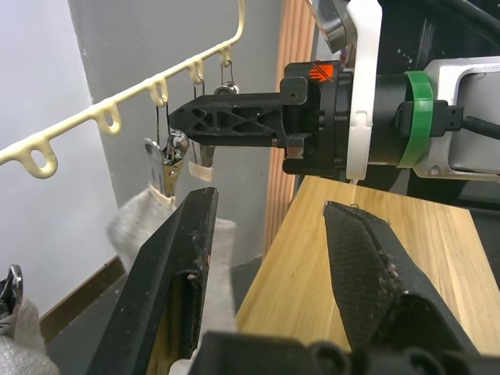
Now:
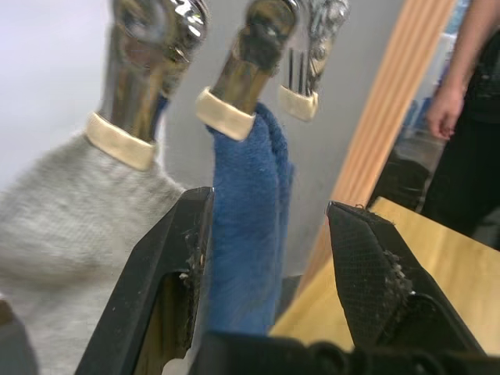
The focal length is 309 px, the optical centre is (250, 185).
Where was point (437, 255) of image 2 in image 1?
hidden
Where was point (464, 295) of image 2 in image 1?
hidden
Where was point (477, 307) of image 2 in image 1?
hidden
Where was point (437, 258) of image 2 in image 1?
hidden
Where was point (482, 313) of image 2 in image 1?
hidden
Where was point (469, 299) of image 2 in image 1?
hidden
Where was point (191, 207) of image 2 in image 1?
on the gripper
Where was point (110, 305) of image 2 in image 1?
on the gripper
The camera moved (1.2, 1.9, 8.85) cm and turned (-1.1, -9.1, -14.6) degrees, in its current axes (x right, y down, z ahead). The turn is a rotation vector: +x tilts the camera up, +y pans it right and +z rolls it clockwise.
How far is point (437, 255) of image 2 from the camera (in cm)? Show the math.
In image 1: hidden, so can't triangulate
Estimated depth ≈ 38.0 cm
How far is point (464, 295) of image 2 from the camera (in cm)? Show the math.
In image 1: hidden, so can't triangulate
Estimated depth ≈ 32.6 cm
